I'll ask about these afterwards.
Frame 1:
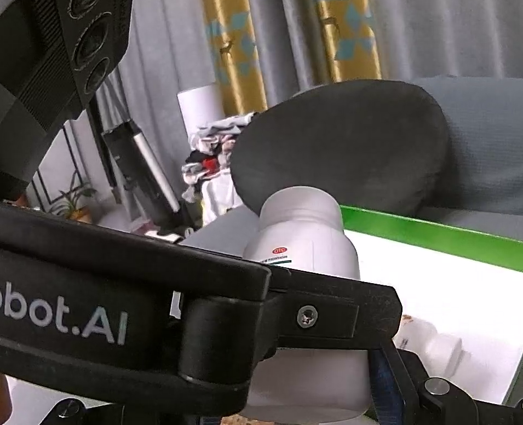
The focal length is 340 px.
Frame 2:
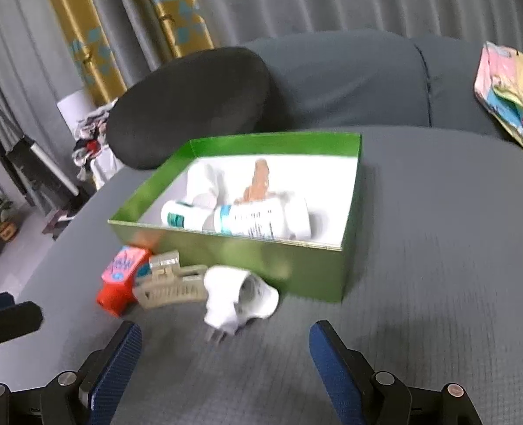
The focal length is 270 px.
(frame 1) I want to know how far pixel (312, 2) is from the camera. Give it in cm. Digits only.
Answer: 94.6
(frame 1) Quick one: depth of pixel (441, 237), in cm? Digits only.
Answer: 31.7
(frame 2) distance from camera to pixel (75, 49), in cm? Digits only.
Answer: 89.0
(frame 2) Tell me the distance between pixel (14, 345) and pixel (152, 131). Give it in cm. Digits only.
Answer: 46.4
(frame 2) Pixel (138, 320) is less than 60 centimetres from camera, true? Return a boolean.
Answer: true
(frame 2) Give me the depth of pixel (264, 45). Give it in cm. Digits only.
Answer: 57.5
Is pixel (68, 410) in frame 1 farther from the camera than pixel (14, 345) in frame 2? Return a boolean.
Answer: false
